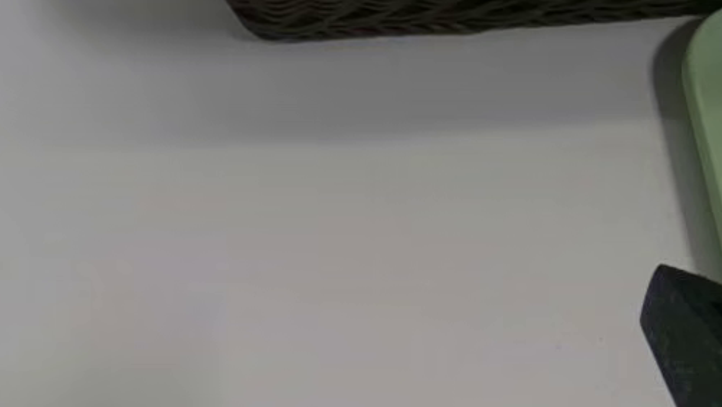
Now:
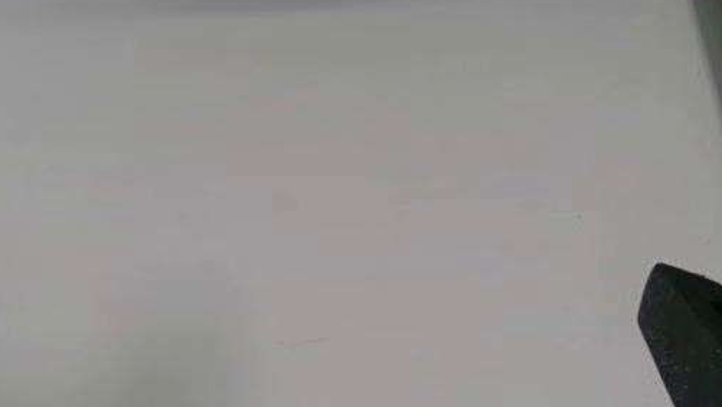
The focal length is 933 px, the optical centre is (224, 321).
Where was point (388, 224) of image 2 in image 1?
[382, 346]
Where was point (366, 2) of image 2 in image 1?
[369, 138]
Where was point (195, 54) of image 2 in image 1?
[210, 179]
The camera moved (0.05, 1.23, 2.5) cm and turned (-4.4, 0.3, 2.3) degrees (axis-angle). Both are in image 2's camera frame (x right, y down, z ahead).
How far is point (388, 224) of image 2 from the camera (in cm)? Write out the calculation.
Match in image 1: (382, 346)
Lens distortion: small
Without the rotation = (382, 346) rotated by (4.4, -0.3, -2.3) degrees = (377, 268)
Disparity in y = 268 − 224 = 44 px
Pixels from centre = 268 − 321 = -53 px
Depth = (focal length × move down − pixels from centre × move ahead) ÷ disparity = (933 × 1.23 − (-53) × 2.5) ÷ 44 = (1147.59 − (-132.5)) ÷ 44 = 1280.09 ÷ 44 = 29.1 cm
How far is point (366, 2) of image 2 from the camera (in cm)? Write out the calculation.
Match in image 1: (369, 138)
Lens distortion: small
Without the rotation = (369, 138) rotated by (4.4, -0.3, -2.3) degrees = (358, 57)
Disparity in y = 57 − 2 = 55 px
Pixels from centre = 57 − 321 = -264 px
Depth = (focal length × move down − pixels from centre × move ahead) ÷ disparity = (933 × 1.23 − (-264) × 2.5) ÷ 55 = (1147.59 − (-660)) ÷ 55 = 1807.59 ÷ 55 = 32.9 cm
